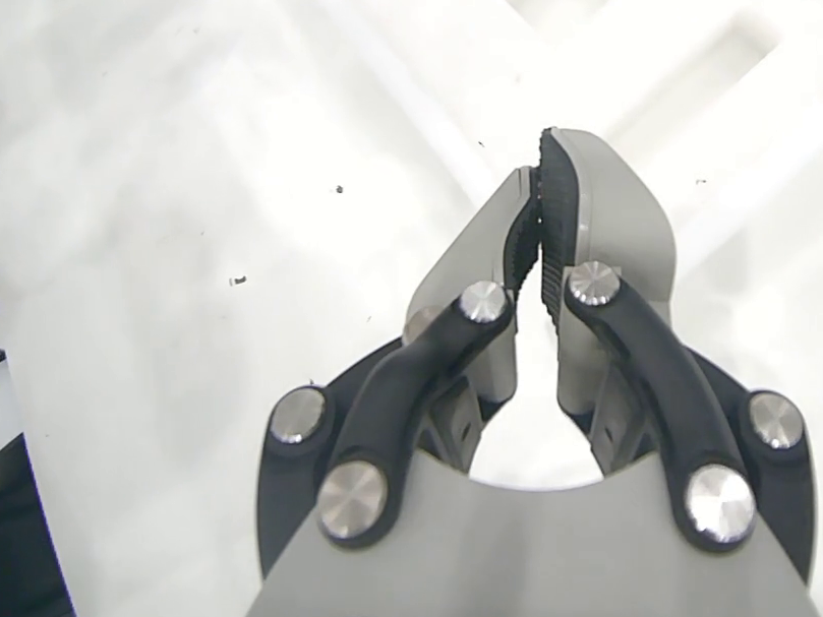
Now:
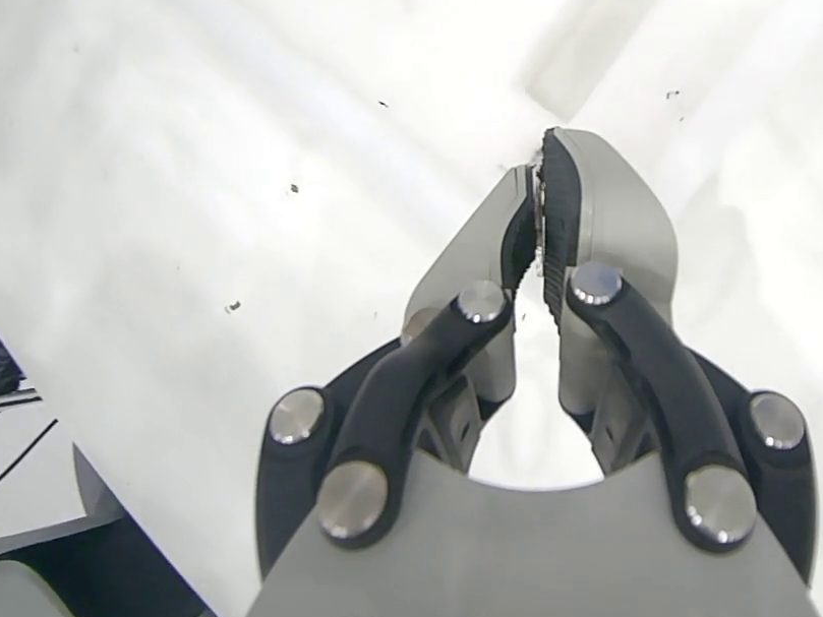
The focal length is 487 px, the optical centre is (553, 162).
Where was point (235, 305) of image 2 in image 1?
[240, 280]
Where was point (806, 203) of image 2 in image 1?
[778, 308]
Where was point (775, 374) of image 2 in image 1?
hidden
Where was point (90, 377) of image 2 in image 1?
[60, 317]
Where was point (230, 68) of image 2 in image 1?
[328, 81]
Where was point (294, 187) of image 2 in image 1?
[343, 190]
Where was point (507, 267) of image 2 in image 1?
on the gripper
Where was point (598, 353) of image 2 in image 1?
on the gripper
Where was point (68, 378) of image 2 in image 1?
[37, 313]
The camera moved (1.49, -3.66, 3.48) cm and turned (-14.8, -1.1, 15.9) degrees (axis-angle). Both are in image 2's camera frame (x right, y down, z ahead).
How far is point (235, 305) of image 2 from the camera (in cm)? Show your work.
Same point in image 1: (240, 280)
Lens distortion: small
With the camera's turn undone = (240, 280) rotated by (14.8, 1.1, -15.9) degrees = (292, 227)
Disparity in y = 227 - 305 = -78 px
Pixels from centre = 227 - 162 = 65 px
Depth = (focal length * move down - pixels from centre * move ahead) / disparity = (487 * (-3.66) - 65 * 3.48) / (-78) = (-1782.42 - 226.2) / (-78) = -2008.62 / (-78) = 25.8 cm
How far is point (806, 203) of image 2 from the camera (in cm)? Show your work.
Same point in image 1: (778, 308)
Lens distortion: small
With the camera's turn undone = (778, 308) rotated by (14.8, 1.1, -15.9) degrees = (797, 114)
Disparity in y = 114 - 203 = -89 px
Pixels from centre = 114 - 162 = -48 px
Depth = (focal length * move down - pixels from centre * move ahead) / disparity = (487 * (-3.66) - (-48) * 3.48) / (-89) = (-1782.42 - (-167.04)) / (-89) = -1615.38 / (-89) = 18.2 cm
